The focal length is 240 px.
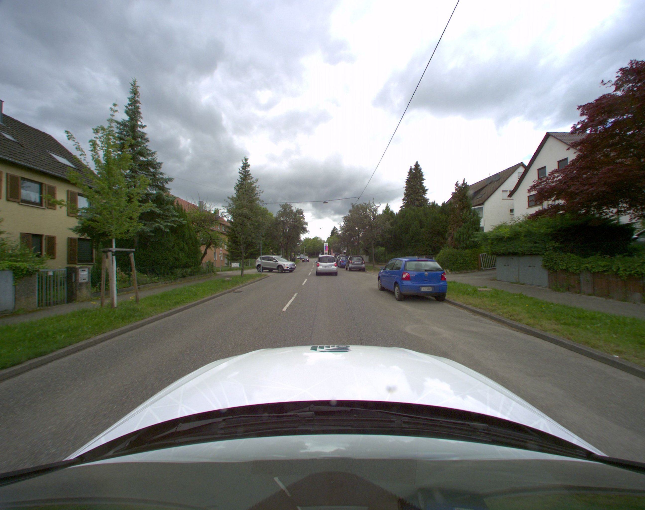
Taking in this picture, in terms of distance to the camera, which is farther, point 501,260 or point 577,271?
point 501,260

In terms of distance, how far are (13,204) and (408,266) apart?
1873 centimetres

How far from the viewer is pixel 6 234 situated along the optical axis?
7.31m

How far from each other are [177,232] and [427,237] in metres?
19.9

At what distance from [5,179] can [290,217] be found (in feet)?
99.3

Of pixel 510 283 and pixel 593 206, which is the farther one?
pixel 510 283

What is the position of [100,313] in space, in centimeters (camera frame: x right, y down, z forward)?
(-565, 148, 602)

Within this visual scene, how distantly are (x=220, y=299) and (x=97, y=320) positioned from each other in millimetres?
3933

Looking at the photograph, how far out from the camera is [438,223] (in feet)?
72.6

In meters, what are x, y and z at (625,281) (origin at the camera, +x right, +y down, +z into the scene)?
(8.50, 0.78, 6.87)

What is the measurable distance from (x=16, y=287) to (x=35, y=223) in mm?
9256

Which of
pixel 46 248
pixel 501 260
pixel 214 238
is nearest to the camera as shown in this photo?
pixel 501 260

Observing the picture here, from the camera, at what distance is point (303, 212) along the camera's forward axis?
1671 inches

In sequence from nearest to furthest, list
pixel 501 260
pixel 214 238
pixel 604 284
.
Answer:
pixel 604 284
pixel 501 260
pixel 214 238

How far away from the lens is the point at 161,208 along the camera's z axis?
13.5m

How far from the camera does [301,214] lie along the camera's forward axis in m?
43.0

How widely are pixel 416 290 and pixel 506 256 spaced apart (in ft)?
21.9

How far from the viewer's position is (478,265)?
54.3 ft

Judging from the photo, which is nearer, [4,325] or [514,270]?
[4,325]

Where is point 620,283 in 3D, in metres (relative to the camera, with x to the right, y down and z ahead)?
(8.55, 0.86, 7.02)

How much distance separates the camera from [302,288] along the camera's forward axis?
11.2m

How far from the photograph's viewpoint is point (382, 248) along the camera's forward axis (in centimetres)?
3305

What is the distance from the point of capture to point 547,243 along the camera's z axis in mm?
9225
